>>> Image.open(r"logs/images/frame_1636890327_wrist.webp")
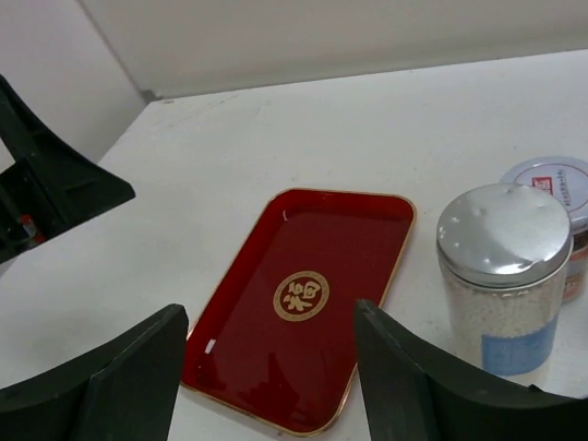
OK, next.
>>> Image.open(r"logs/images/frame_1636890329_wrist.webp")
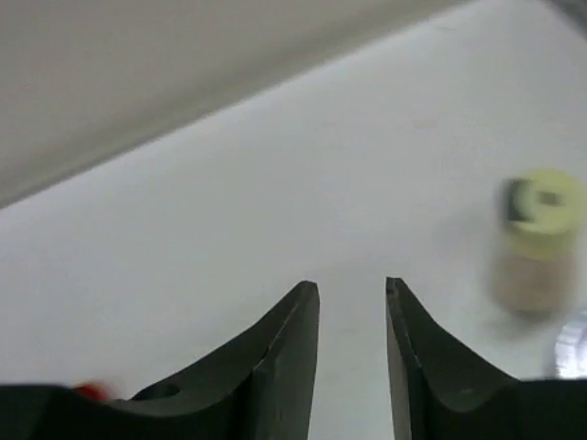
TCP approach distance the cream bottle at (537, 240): 10.6 cm.
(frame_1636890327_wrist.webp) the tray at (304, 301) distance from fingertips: 25.4 cm.
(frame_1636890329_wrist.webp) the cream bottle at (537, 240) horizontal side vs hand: Right.
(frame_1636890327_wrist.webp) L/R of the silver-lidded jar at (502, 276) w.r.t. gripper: Right.
